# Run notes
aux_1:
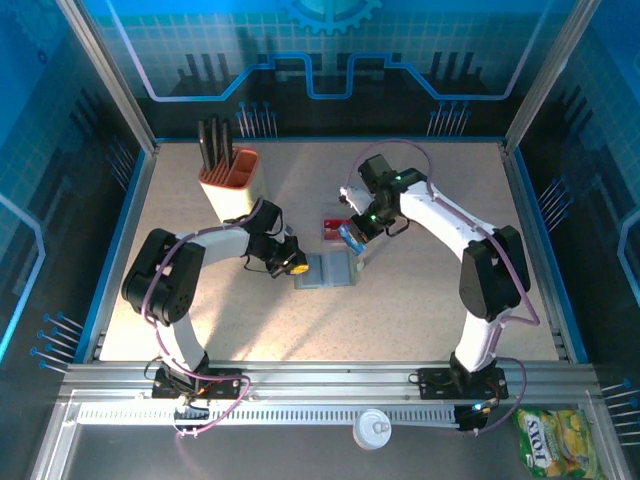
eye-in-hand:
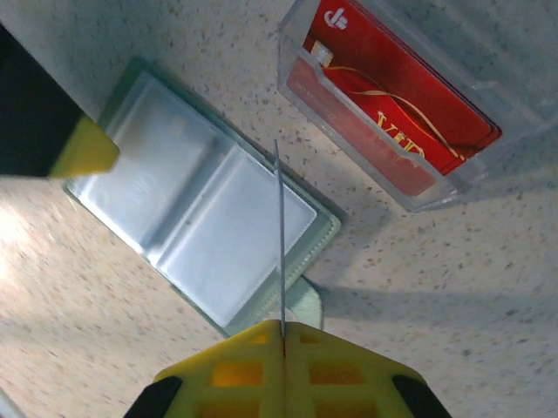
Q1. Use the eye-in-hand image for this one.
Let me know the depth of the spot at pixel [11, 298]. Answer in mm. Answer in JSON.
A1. {"answer_mm": 260}

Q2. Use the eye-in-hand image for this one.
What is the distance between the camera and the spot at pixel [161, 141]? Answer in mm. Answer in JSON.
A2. {"answer_mm": 202}

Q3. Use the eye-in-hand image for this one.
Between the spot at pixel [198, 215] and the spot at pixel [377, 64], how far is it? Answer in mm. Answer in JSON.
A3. {"answer_mm": 127}

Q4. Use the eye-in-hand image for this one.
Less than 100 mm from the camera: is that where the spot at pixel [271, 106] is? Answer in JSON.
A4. {"answer": false}

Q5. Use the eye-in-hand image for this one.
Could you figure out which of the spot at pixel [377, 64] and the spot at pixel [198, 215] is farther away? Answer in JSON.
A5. {"answer": "spot at pixel [198, 215]"}

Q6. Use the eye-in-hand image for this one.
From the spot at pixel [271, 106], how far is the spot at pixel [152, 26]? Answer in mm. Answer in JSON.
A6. {"answer_mm": 90}

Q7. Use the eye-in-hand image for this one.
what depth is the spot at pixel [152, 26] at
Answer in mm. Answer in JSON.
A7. {"answer_mm": 205}

